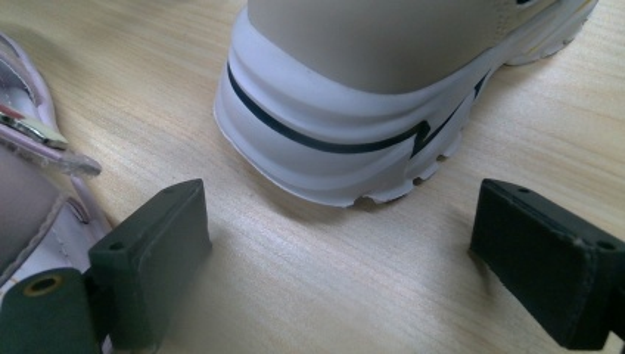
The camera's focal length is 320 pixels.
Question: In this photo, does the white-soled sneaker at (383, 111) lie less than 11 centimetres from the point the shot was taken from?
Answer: yes

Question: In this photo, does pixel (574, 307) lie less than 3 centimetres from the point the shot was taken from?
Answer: no

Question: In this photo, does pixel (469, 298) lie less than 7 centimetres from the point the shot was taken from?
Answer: no

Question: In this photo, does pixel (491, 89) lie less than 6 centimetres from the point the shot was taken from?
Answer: no

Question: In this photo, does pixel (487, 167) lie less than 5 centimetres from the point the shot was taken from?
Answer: no

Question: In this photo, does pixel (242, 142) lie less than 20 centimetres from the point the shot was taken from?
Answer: yes

